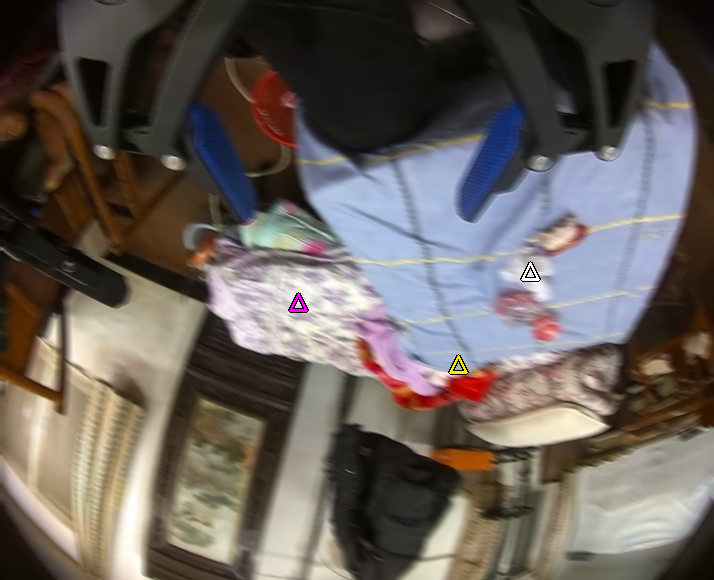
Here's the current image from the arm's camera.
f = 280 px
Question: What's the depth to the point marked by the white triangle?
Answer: approximately 0.279 m

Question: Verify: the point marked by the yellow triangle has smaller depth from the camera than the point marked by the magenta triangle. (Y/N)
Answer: Y

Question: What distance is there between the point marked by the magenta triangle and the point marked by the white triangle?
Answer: approximately 0.572 m

